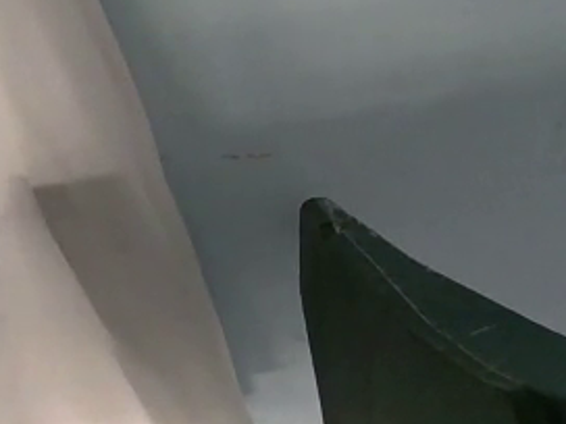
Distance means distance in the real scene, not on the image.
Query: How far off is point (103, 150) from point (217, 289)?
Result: 3.7 cm.
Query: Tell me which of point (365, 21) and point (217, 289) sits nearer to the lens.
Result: Point (365, 21).
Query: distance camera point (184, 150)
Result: 15.4 cm.
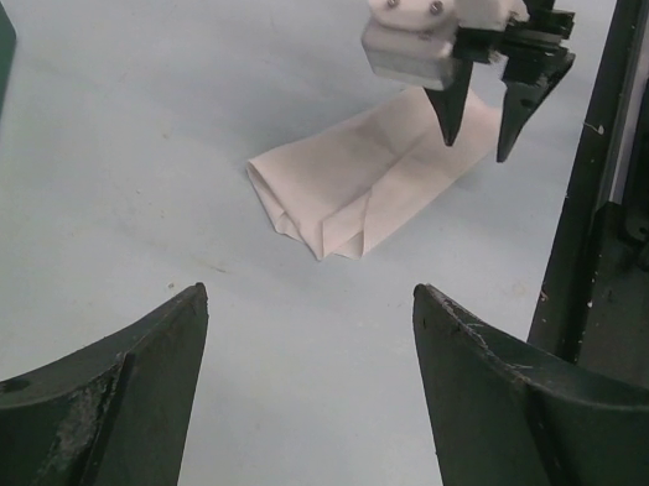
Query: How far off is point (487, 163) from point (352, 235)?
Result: 13.9 cm.
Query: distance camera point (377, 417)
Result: 32.0 cm.
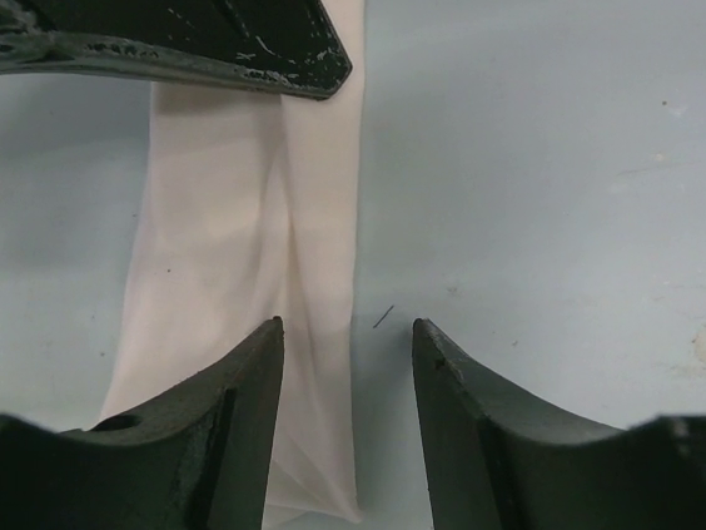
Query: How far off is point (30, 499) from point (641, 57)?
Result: 16.2 cm.
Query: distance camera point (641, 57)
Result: 13.5 cm.
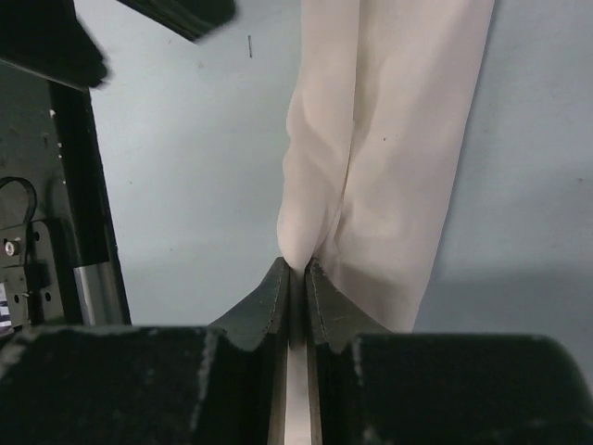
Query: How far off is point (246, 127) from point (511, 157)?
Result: 10.8 cm.
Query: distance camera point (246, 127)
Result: 16.6 cm.
